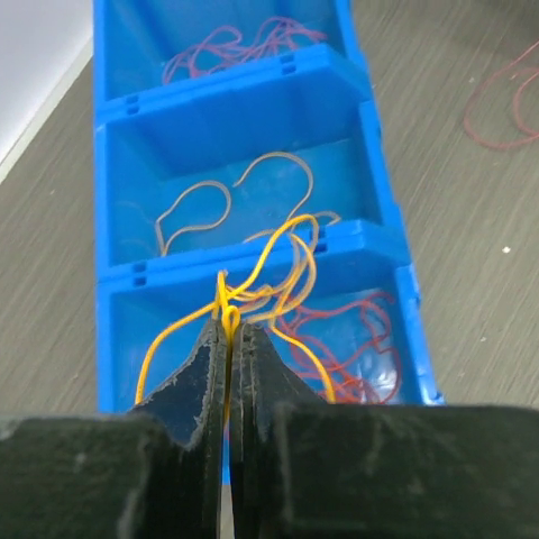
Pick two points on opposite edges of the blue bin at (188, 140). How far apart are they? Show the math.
True size ≈ 23.8 cm
Opposite edges: (98, 182), (379, 138)
Size in pixels = sqrt((379 - 98)^2 + (182 - 138)^2) = 284 px
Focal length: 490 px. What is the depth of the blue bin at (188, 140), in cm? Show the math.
Distance from the camera = focal length * true size / size in pixels = 490 * 23.8 / 284 = 41.1 cm
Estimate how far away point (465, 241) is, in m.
0.424
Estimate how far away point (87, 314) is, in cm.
49.4
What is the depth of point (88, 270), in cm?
50.9
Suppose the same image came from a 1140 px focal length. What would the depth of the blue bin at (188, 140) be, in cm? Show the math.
Distance from the camera = focal length * true size / size in pixels = 1140 * 23.8 / 284 = 95.5 cm
